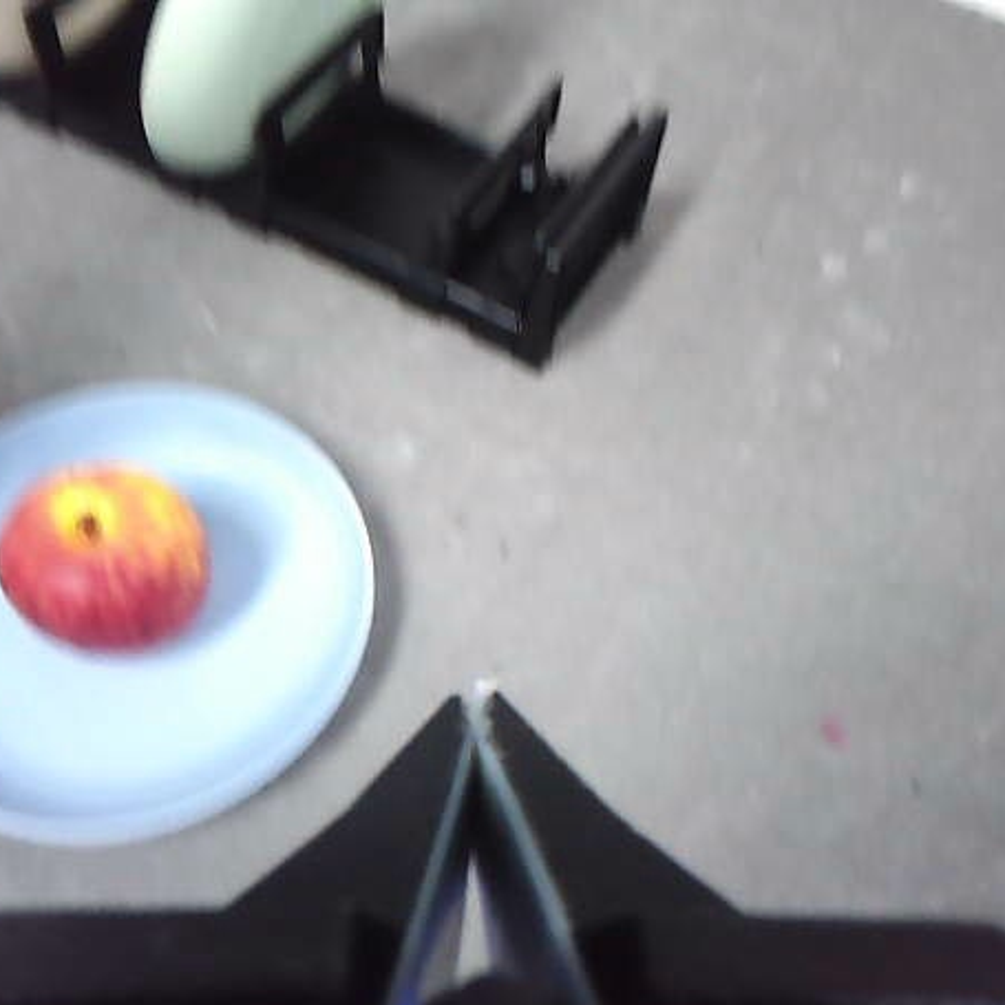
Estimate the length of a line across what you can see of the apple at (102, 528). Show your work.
Real size ~ 6.8 cm
Endpoints: (102, 464), (102, 648)
Size in the image = 648 - 464 = 184 px
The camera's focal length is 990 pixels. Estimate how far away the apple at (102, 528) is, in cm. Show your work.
Distance from the camera = focal length * real size / size in the image = 990 * 6.8 / 184 = 36.6 cm
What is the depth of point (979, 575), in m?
0.458
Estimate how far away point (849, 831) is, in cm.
40.1
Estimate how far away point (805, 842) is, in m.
0.398
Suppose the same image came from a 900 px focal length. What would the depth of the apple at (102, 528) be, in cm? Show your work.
Distance from the camera = focal length * real size / size in the image = 900 * 6.8 / 184 = 33.3 cm
